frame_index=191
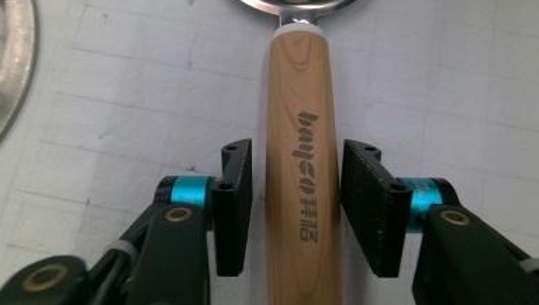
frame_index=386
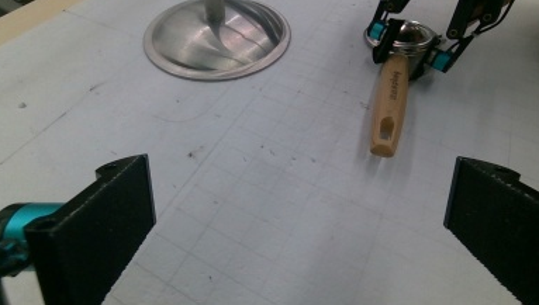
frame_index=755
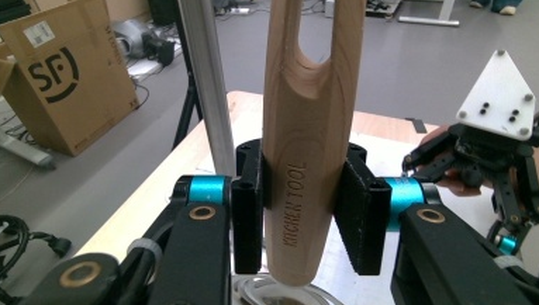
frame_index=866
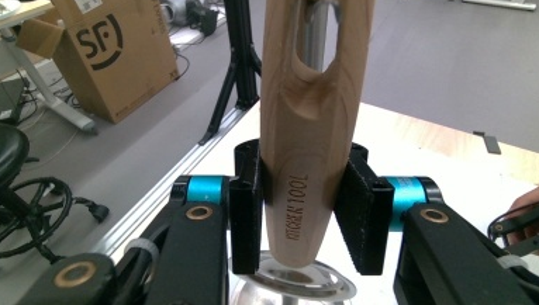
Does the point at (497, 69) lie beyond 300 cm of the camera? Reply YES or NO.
NO
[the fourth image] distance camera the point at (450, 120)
150.0 cm
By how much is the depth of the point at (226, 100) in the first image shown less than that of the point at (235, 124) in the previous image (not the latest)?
53.5 cm
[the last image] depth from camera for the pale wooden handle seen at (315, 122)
8.0 cm
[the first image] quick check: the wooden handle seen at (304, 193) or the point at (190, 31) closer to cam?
the wooden handle seen at (304, 193)
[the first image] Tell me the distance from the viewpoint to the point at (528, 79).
12.0 cm
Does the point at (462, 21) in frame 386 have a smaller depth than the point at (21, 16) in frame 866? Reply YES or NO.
YES
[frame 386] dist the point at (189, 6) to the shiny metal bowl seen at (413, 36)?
23.6 cm
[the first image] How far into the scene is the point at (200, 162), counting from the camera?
11.5 cm
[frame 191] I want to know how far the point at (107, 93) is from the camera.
11.9 cm
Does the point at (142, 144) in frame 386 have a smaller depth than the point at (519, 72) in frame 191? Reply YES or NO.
NO
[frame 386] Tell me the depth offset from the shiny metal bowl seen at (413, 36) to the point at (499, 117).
-3.9 cm
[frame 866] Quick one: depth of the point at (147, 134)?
152.9 cm
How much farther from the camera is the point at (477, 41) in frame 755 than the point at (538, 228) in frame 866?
207.7 cm
